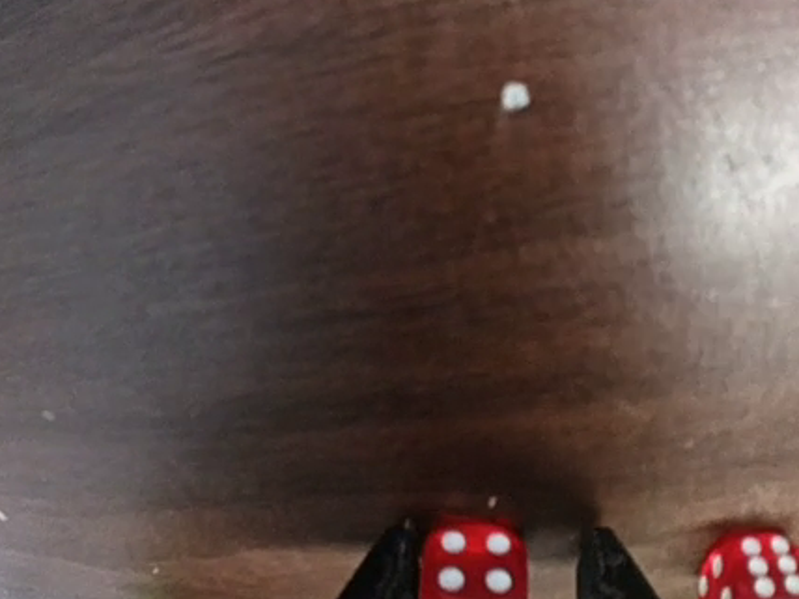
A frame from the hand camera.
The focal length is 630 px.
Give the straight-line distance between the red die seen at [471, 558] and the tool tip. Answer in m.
0.008m from the fingertips.
